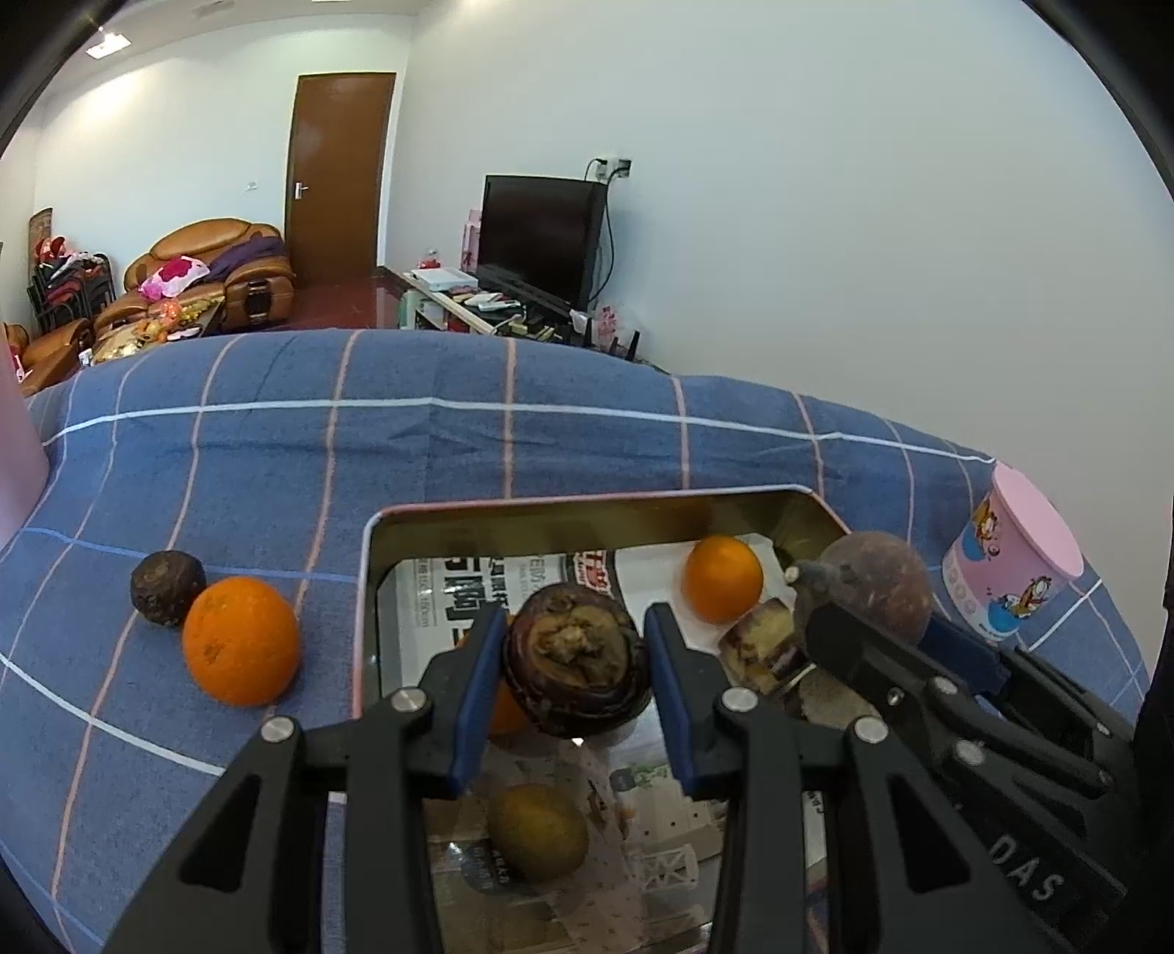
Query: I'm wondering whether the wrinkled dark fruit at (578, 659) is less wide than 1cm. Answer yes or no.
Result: No
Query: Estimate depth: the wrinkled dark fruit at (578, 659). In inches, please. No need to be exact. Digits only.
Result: 4
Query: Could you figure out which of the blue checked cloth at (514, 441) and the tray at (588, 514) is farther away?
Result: blue checked cloth
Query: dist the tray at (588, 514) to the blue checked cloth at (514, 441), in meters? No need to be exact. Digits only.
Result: 0.06
